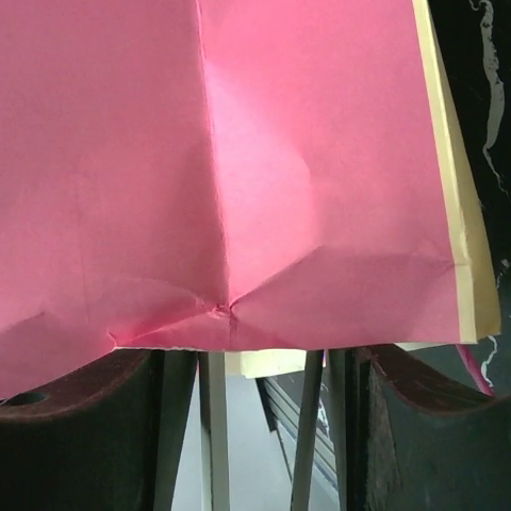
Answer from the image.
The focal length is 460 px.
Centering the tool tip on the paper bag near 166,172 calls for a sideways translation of 2.0 centimetres to the left.
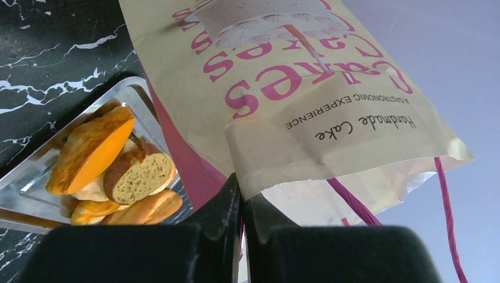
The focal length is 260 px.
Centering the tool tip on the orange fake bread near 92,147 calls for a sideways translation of 18.2 centimetres to the left.
